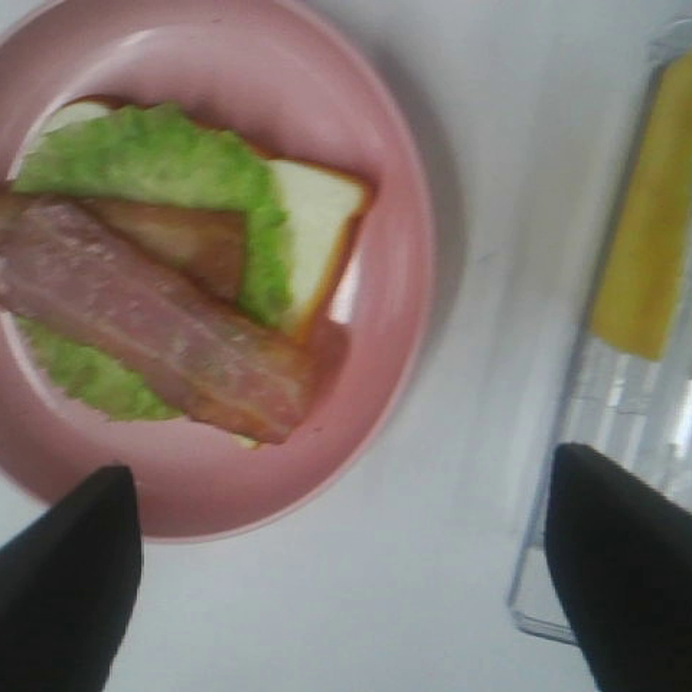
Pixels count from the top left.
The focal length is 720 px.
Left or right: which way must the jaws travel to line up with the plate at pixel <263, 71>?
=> Pretty sure it's left.
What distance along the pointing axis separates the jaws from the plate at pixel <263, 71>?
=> I'd say 18.0 cm.
